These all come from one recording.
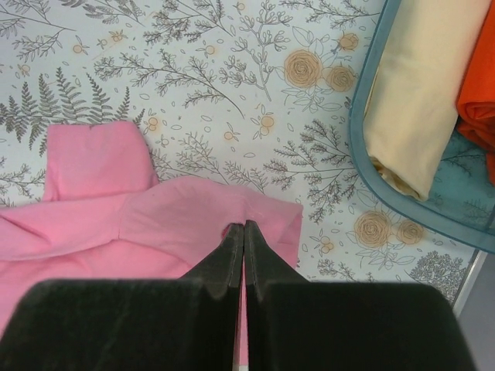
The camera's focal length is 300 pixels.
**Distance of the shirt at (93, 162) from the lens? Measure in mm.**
Roughly 309 mm.

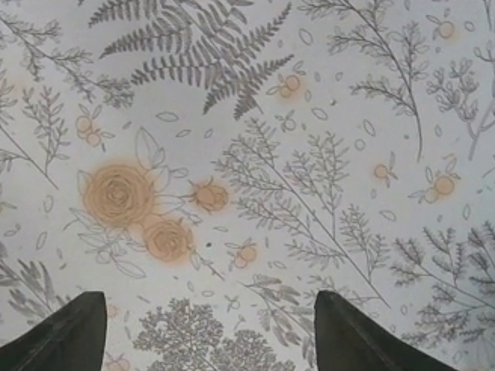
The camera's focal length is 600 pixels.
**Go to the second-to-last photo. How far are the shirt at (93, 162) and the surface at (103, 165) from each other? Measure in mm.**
Roughly 11 mm.

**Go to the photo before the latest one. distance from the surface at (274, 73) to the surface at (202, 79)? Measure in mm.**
Roughly 75 mm.

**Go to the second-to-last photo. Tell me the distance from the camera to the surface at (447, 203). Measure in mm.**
Roughly 318 mm.

